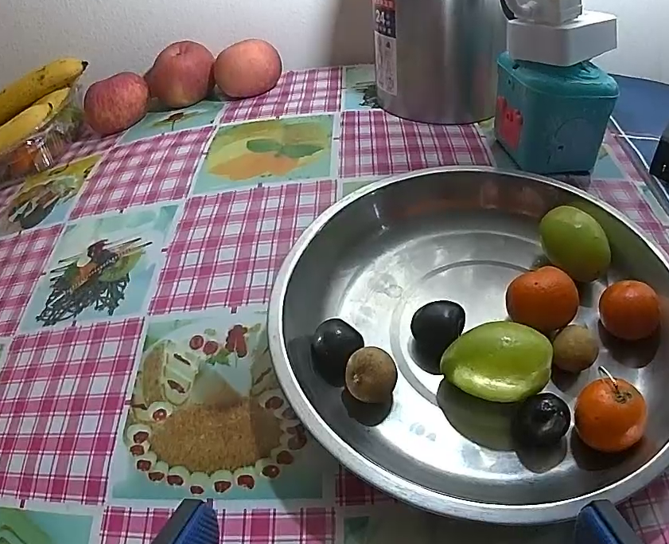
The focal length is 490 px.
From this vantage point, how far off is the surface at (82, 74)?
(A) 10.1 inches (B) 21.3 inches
B
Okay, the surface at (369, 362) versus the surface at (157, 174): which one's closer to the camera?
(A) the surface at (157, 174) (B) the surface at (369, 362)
B
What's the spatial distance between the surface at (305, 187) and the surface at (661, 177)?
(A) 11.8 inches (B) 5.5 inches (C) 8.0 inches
A
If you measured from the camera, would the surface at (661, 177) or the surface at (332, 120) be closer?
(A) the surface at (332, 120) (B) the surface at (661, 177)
B
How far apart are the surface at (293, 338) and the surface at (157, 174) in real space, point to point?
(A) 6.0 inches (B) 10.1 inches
B
